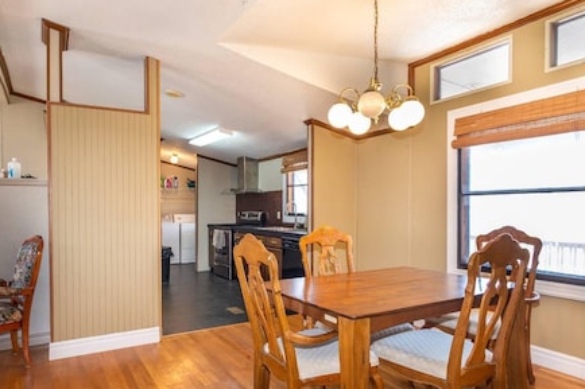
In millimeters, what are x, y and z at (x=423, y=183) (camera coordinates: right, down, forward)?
(1276, -94, 3858)

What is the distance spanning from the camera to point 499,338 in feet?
6.10

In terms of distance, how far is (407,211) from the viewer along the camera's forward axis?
402cm

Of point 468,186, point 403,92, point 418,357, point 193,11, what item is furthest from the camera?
point 403,92

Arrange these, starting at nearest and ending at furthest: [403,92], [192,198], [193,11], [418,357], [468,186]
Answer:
[418,357] → [193,11] → [468,186] → [403,92] → [192,198]

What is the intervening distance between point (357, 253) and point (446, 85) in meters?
2.07

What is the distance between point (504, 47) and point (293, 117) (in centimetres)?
229

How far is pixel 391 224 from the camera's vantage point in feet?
13.8

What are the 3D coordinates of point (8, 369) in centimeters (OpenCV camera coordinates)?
(-209, 129, 260)

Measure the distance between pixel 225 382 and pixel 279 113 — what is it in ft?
10.4

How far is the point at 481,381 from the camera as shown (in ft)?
6.10

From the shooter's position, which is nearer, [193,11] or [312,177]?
[193,11]

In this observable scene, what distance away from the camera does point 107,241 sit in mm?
3124

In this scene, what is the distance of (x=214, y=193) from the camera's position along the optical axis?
296 inches

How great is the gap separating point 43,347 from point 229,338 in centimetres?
158

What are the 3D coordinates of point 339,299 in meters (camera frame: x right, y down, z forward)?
(0.22, 0.52, 1.86)

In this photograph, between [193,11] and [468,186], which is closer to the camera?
[193,11]

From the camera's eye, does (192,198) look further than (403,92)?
Yes

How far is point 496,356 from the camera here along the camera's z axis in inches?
73.9

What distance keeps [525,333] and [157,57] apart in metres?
3.54

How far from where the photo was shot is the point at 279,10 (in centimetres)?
275

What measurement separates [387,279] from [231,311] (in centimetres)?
243

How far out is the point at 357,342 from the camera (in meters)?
1.57
